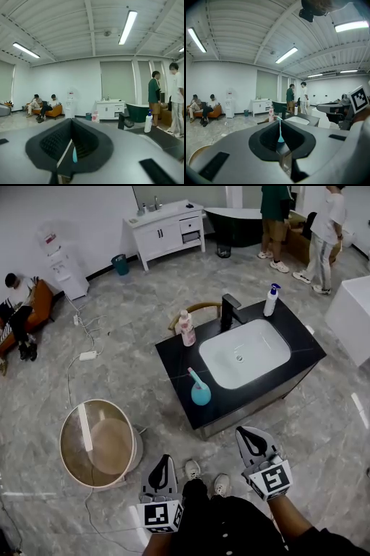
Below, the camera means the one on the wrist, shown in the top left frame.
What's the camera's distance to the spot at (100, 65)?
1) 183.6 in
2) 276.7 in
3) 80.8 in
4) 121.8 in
4
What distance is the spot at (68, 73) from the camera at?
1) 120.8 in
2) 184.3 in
1
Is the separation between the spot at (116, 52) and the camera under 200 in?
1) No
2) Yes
2
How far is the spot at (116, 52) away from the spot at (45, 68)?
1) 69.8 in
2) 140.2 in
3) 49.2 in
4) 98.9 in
2
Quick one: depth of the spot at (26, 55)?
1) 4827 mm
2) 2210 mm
2
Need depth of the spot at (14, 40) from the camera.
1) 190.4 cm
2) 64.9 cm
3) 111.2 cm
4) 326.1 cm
3
